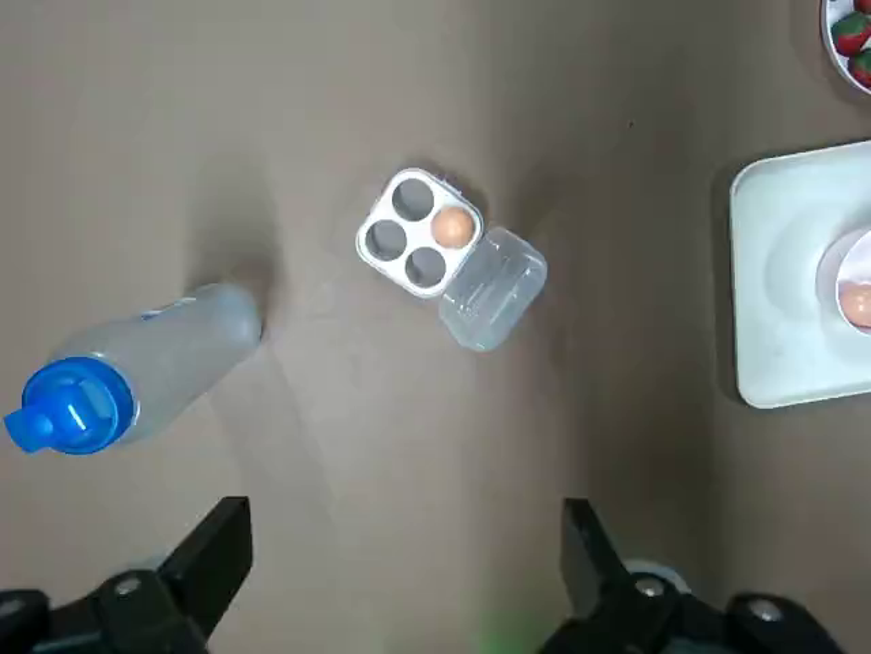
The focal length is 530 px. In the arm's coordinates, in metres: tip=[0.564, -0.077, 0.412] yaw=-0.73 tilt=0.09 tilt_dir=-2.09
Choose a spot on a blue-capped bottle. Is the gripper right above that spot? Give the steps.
Blue-capped bottle: at (123, 378)
Spot straight below the gripper: (429, 299)
Error right in the image ≈ -0.194 m
Error up in the image ≈ -0.014 m
Image right, in the arm's axes = (cos(yaw), sin(yaw)) = (cos(-0.73), sin(-0.73)) = (0.745, -0.667)
Image up, in the arm's axes = (-sin(yaw), cos(yaw)) = (0.667, 0.745)
Move = error right × image right + error up × image up = -0.194 × (0.745, -0.667) + (-0.014) × (0.667, 0.745) = (-0.154, 0.119) m
Goal = tip + move = (0.564, -0.077) + (-0.154, 0.119) = (0.410, 0.042) m
Distance to move = √((-0.154)² + 0.119²) = 0.195 m
Lined up (within 0.02 m)? 0.195 ≥ 0.02, so no
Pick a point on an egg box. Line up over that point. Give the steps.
Egg box: at (487, 278)
Spot straight below the gripper: (429, 299)
Error right in the image ≈ 0.056 m
Error up in the image ≈ 0.029 m
Image right, in the arm's axes = (cos(yaw), sin(yaw)) = (cos(-0.73), sin(-0.73)) = (0.745, -0.667)
Image up, in the arm's axes = (-sin(yaw), cos(yaw)) = (0.667, 0.745)
Move = error right × image right + error up × image up = 0.056 × (0.745, -0.667) + 0.029 × (0.667, 0.745) = (0.061, -0.016) m
Goal = tip + move = (0.564, -0.077) + (0.061, -0.016) = (0.625, -0.093) m
Distance to move = √(0.061² + (-0.016)²) = 0.063 m
Lined up before moving (within 0.02 m)? 0.063 ≥ 0.02, so no
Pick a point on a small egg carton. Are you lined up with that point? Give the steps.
Small egg carton: at (398, 244)
Spot straight below the gripper: (429, 299)
Error right in the image ≈ -0.030 m
Error up in the image ≈ 0.059 m
Image right, in the arm's axes = (cos(yaw), sin(yaw)) = (cos(-0.73), sin(-0.73)) = (0.745, -0.667)
Image up, in the arm's axes = (-sin(yaw), cos(yaw)) = (0.667, 0.745)
Move = error right × image right + error up × image up = -0.030 × (0.745, -0.667) + 0.059 × (0.667, 0.745) = (0.017, 0.064) m
Goal = tip + move = (0.564, -0.077) + (0.017, 0.064) = (0.581, -0.013) m
Distance to move = √(0.017² + 0.064²) = 0.066 m
Lined up (within 0.02 m)? 0.066 ≥ 0.02, so no
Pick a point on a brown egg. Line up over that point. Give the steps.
Brown egg: at (452, 228)
Spot straight below the gripper: (429, 299)
Error right in the image ≈ 0.024 m
Error up in the image ≈ 0.075 m
Image right, in the arm's axes = (cos(yaw), sin(yaw)) = (cos(-0.73), sin(-0.73)) = (0.745, -0.667)
Image up, in the arm's axes = (-sin(yaw), cos(yaw)) = (0.667, 0.745)
Move = error right × image right + error up × image up = 0.024 × (0.745, -0.667) + 0.075 × (0.667, 0.745) = (0.068, 0.040) m
Goal = tip + move = (0.564, -0.077) + (0.068, 0.040) = (0.632, -0.037) m
Distance to move = √(0.068² + 0.040²) = 0.079 m
Lined up before moving (within 0.02 m)? 0.079 ≥ 0.02, so no
